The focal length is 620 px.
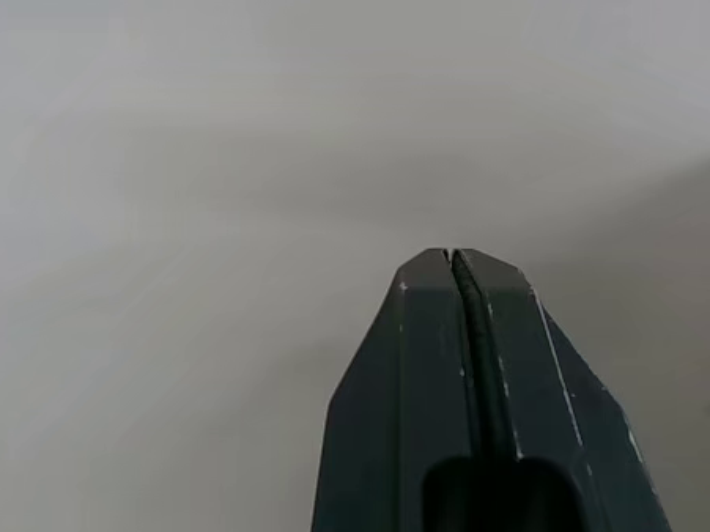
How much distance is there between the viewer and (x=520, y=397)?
6.1cm

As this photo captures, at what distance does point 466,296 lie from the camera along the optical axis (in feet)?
0.243

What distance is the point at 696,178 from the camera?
0.413 feet

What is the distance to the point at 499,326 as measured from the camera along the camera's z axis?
2.66 inches

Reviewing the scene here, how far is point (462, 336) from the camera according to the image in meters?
0.069

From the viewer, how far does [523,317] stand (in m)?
0.069

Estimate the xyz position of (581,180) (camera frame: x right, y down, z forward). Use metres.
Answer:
(0.046, -0.018, 0.123)

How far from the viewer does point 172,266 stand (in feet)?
0.378

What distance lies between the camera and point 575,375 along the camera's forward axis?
0.063 m

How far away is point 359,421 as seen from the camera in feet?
0.207

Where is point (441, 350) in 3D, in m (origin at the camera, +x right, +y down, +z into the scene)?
(0.009, 0.009, 0.066)

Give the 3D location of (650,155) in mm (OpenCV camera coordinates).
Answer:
(64, -24, 127)
